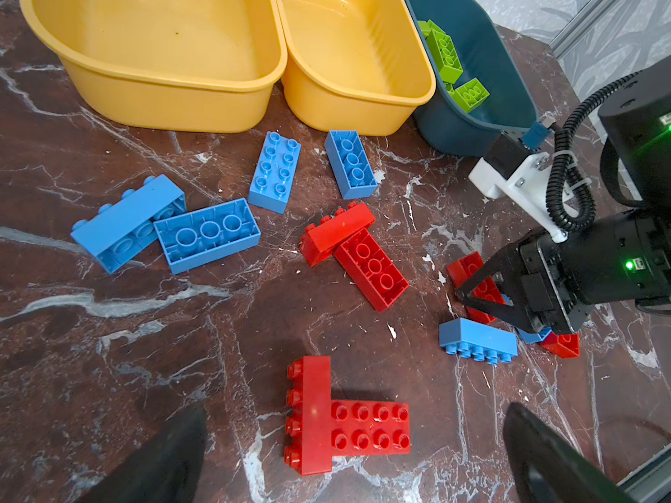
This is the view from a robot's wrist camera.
In this photo, the way the red lego at pixel <360, 254> must go, left or right, to reach the on-edge blue lego at pixel <117, 235> is left.
the depth move for the red lego at pixel <360, 254> to reach the on-edge blue lego at pixel <117, 235>, relative to the camera, is closer
